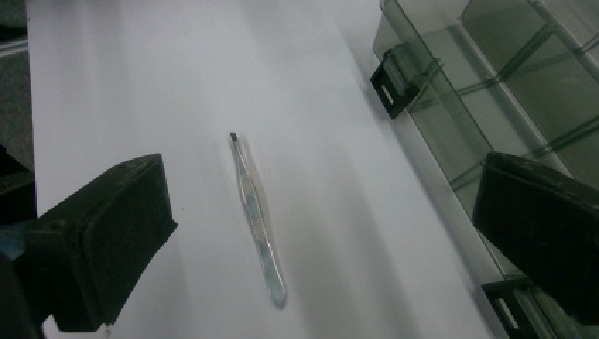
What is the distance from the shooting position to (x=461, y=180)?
0.15 m

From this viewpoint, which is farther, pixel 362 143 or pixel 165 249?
pixel 362 143

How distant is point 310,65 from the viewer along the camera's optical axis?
0.18 metres

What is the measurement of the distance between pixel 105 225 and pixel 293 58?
0.493ft

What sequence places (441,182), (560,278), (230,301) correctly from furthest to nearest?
(441,182) > (230,301) > (560,278)

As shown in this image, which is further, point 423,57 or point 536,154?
point 536,154

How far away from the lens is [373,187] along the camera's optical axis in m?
0.16

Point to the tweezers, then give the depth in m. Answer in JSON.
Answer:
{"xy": [257, 223], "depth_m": 0.150}

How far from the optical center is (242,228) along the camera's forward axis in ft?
0.49

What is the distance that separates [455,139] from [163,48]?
0.563 ft

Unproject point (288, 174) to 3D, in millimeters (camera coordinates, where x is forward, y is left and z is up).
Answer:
(159, 5, -3)

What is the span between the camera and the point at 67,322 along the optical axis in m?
0.06

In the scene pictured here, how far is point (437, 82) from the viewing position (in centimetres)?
13.7

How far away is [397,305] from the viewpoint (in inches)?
5.44

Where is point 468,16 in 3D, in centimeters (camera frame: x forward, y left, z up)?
(18.7, -10.4, 9.4)

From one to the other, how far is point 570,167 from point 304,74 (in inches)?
5.90

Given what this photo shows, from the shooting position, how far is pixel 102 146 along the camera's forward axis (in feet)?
0.54

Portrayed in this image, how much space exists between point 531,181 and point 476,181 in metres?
0.07

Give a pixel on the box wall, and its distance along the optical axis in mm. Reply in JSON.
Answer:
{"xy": [452, 141], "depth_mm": 141}
